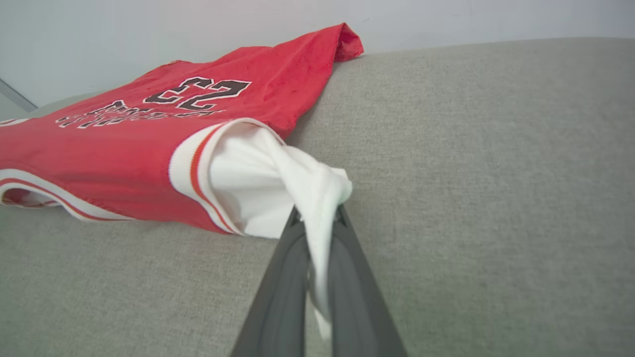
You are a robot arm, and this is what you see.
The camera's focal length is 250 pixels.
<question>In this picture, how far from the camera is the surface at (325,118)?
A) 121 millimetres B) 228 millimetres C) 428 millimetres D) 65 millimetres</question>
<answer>B</answer>
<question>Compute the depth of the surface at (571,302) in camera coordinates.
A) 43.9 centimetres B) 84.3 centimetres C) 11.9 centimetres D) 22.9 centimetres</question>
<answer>C</answer>
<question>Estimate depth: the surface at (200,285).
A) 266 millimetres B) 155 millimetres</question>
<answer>B</answer>
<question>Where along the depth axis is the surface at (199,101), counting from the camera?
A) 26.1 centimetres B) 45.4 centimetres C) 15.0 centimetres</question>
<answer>A</answer>
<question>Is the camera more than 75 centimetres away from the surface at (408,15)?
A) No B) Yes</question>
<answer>A</answer>
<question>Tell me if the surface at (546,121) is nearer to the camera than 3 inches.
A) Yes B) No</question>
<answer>B</answer>
